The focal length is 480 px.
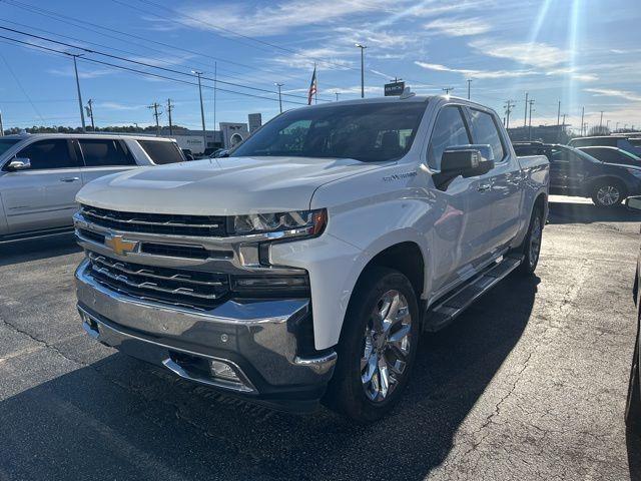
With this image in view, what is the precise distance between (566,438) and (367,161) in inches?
80.2

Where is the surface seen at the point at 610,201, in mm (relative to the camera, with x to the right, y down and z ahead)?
(7846, -1043, 13117)

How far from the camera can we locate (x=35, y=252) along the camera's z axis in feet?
27.1

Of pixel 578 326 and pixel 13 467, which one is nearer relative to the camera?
pixel 13 467

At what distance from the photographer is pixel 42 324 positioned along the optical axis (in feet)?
15.2

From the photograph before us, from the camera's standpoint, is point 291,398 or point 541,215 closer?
point 291,398

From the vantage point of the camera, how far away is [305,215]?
2.32 meters

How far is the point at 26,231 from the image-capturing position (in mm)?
7816

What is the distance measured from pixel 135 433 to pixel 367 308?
5.03 feet

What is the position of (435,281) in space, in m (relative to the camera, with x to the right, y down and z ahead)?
(0.81, 0.29, 3.41)

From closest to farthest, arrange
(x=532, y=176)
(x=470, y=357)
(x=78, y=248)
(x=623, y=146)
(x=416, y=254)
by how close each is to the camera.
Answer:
(x=416, y=254)
(x=470, y=357)
(x=532, y=176)
(x=78, y=248)
(x=623, y=146)

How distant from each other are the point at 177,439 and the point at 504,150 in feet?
14.0

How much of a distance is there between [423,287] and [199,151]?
5218cm

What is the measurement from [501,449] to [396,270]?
1139mm

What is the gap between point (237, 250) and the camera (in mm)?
2279

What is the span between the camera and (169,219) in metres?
2.45

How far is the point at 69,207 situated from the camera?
8.17 m

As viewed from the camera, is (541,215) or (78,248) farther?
(78,248)

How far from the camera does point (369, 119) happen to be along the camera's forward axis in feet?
12.4

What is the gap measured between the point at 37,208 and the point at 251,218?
701 cm

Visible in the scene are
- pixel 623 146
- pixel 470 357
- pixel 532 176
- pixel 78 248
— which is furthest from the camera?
pixel 623 146

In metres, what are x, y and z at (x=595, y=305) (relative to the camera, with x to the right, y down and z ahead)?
(2.86, 0.67, 5.04)

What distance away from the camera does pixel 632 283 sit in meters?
5.85
